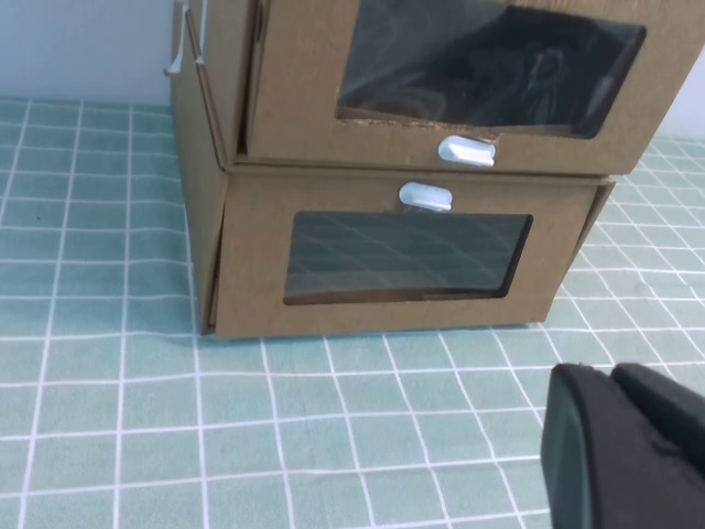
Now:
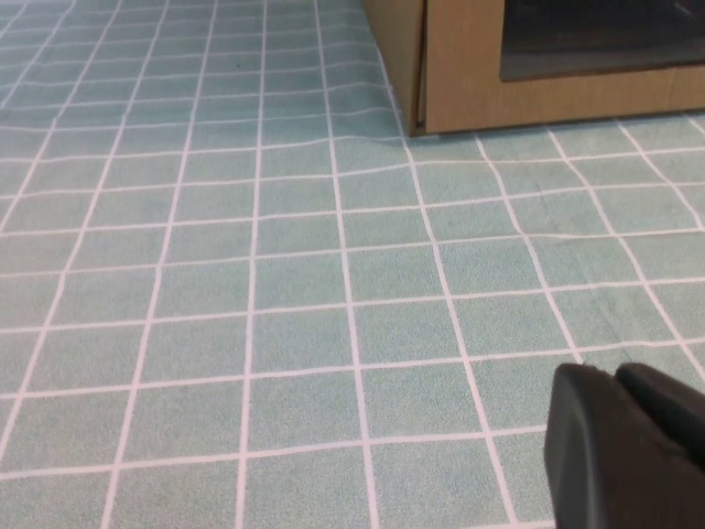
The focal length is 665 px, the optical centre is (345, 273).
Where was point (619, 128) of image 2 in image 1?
[383, 340]
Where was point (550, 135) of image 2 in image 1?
[325, 343]
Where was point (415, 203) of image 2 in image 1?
[194, 423]
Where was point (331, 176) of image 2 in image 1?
[117, 383]
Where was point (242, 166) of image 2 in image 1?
[27, 363]
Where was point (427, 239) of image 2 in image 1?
[198, 473]
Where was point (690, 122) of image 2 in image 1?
[439, 337]
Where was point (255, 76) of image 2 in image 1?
[55, 235]
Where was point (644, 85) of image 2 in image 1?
[404, 311]
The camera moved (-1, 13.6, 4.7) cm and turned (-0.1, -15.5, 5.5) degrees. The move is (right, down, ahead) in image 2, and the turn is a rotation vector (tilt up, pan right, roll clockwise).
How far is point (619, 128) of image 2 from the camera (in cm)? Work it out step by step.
Match in image 1: (383, 340)
Lens distortion: small
With the camera's turn undone = (383, 340) rotated by (0.1, 15.5, -5.5) degrees = (577, 329)
Parallax in y = 329 - 128 = 201 px
Pixels from centre = 329 - 273 = 56 px
Depth = (focal length * move down - pixels from centre * move ahead) / parallax = (665 * 13.6 - 56 * 4.7) / 201 = (9044 - 263.2) / 201 = 8780.8 / 201 = 43.7 cm
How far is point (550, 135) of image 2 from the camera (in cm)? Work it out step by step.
Match in image 1: (325, 343)
Lens distortion: small
With the camera's turn undone = (325, 343) rotated by (0.1, 15.5, -5.5) degrees = (515, 337)
Parallax in y = 337 - 135 = 202 px
Pixels from centre = 337 - 273 = 64 px
Depth = (focal length * move down - pixels from centre * move ahead) / parallax = (665 * 13.6 - 64 * 4.7) / 202 = (9044 - 300.8) / 202 = 8743.2 / 202 = 43.3 cm
